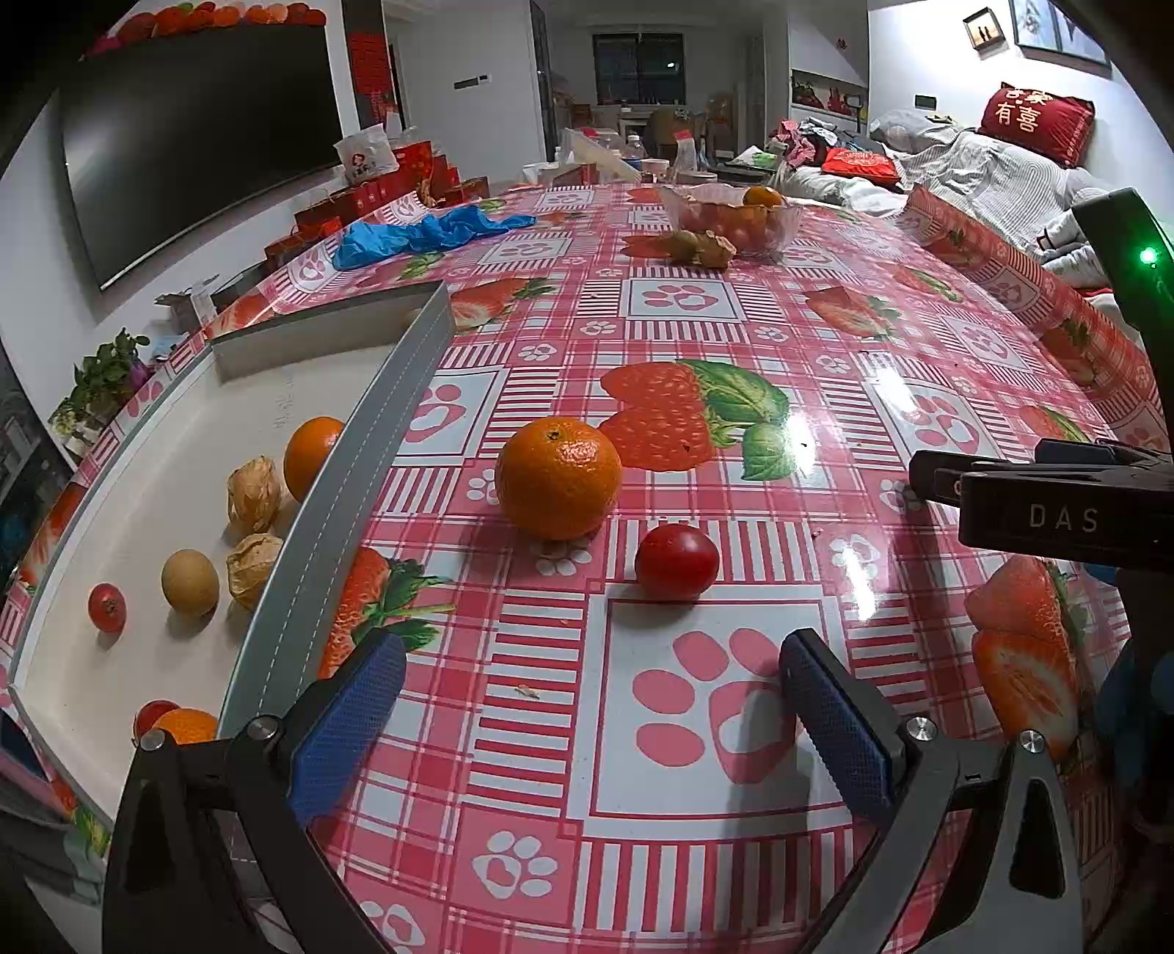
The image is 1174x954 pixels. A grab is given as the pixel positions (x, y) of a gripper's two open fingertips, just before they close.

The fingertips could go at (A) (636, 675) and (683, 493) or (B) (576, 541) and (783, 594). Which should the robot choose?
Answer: A

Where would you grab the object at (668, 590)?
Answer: [[641, 633], [684, 520]]

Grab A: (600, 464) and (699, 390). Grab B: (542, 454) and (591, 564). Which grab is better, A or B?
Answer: B

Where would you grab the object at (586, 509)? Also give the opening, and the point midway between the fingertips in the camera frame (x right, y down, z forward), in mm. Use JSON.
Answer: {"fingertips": [[466, 522], [653, 470]], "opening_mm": 65, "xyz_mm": [-10, -2, 148]}

